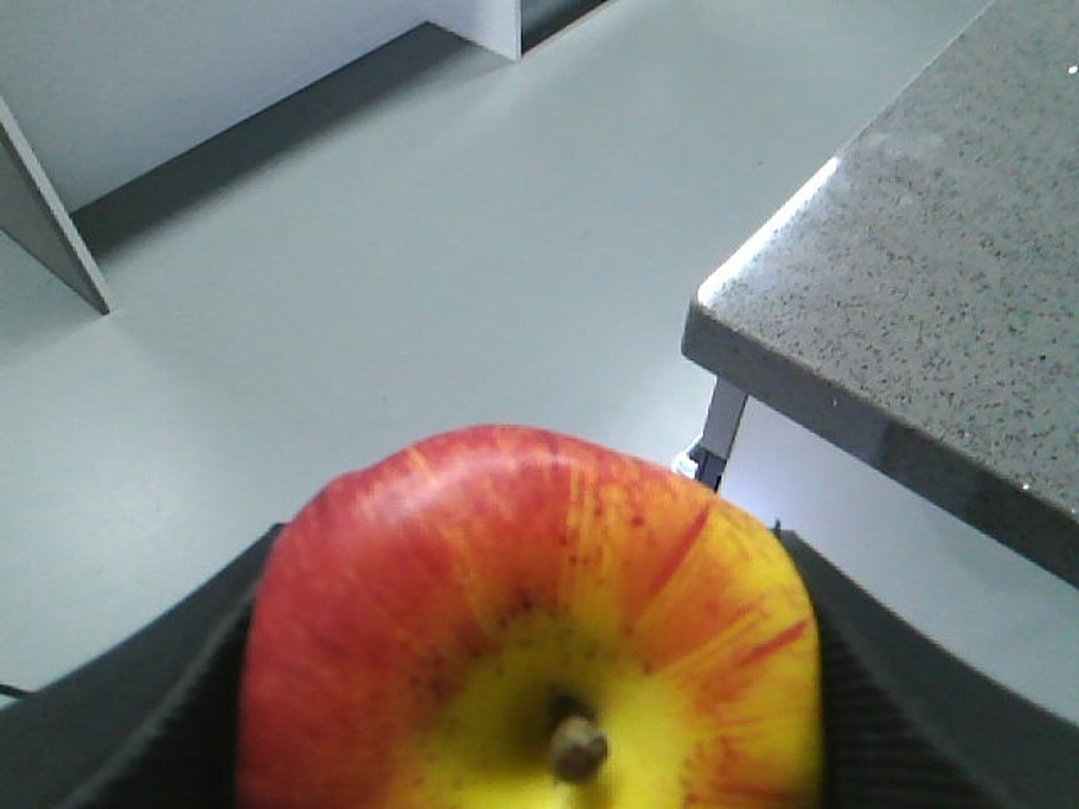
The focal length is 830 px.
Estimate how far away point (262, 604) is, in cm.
8.7
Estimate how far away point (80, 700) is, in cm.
7.3
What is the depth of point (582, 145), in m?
1.89
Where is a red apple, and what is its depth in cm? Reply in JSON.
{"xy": [511, 616], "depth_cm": 8.4}
